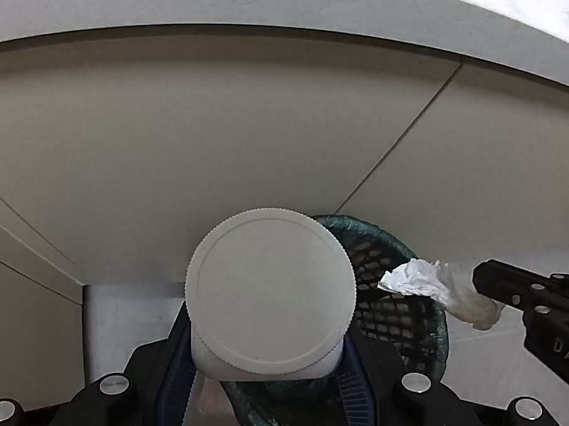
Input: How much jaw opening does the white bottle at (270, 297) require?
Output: 1.4in
